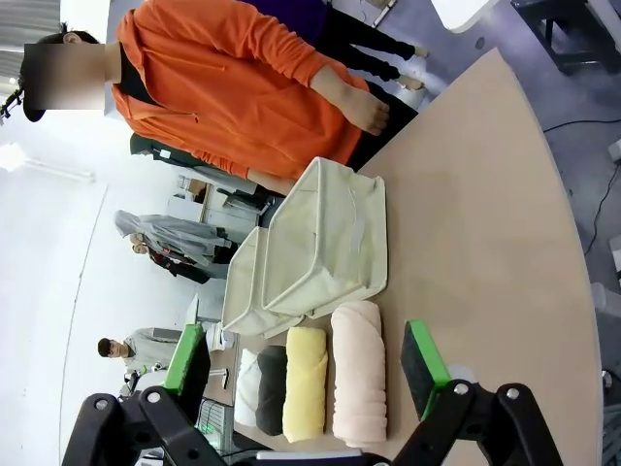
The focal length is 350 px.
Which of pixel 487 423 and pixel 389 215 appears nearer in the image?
pixel 487 423

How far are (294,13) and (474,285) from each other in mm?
1502

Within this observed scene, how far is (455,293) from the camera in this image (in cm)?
41.4

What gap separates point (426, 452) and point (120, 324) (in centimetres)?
510.2

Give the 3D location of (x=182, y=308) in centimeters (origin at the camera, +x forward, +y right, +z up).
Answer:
(485.9, -188.2, -99.8)

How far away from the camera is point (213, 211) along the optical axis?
4.30 m

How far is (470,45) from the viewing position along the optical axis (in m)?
1.50

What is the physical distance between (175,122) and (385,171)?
539 mm

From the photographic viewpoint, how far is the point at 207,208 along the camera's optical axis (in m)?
4.26

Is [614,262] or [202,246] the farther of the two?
[202,246]

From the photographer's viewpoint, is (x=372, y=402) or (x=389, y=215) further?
(x=389, y=215)

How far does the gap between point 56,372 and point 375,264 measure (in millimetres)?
4802

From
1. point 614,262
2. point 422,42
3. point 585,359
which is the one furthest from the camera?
point 422,42

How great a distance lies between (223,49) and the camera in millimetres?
691

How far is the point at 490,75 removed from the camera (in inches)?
16.59

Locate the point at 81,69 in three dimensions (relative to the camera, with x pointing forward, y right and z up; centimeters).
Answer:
(65.0, -55.9, 41.4)

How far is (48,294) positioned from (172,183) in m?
2.52

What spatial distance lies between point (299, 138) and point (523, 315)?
0.70m

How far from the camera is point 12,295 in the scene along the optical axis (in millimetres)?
3548

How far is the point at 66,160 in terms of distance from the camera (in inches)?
177.16

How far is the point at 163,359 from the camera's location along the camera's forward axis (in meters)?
2.57

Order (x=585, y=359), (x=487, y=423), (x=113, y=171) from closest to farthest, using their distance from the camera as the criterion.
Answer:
(x=487, y=423)
(x=585, y=359)
(x=113, y=171)

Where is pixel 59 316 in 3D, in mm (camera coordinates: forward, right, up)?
(3838, -3421, -1031)
